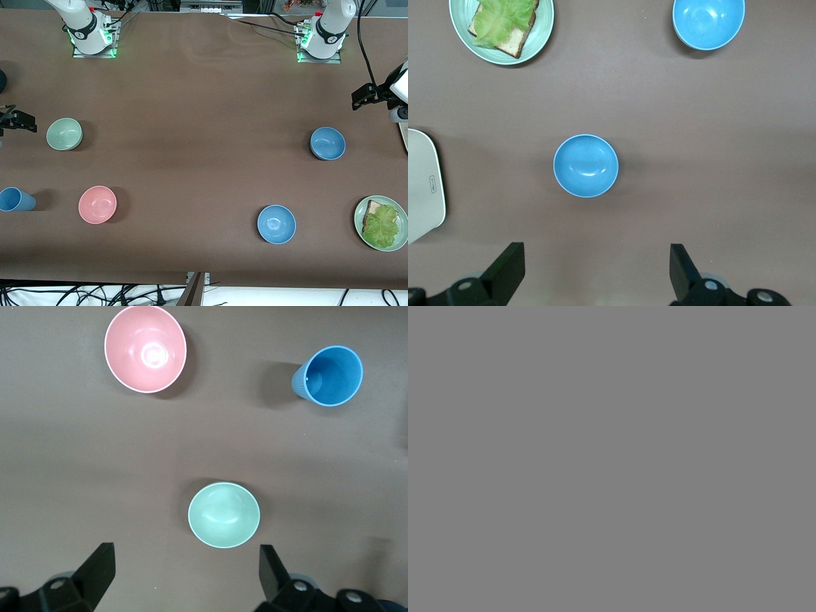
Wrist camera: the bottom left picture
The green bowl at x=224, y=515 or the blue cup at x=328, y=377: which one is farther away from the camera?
green bowl
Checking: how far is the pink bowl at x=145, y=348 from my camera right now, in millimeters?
441
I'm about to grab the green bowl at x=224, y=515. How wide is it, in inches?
5.5
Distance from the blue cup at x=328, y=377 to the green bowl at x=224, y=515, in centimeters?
32.5
